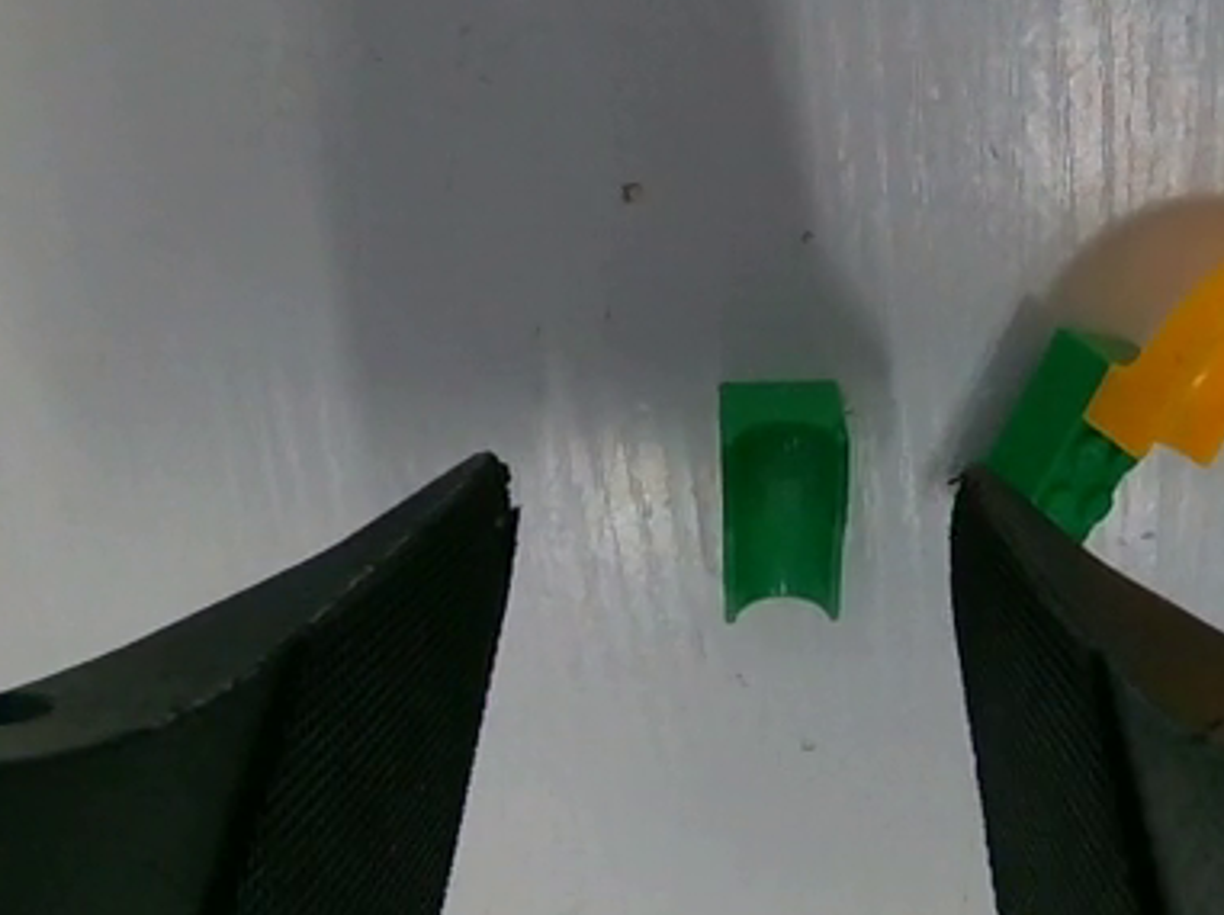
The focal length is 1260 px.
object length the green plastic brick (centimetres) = 2.9
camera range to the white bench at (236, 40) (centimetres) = 14.8
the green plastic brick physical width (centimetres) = 1.6
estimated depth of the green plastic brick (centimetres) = 16.1
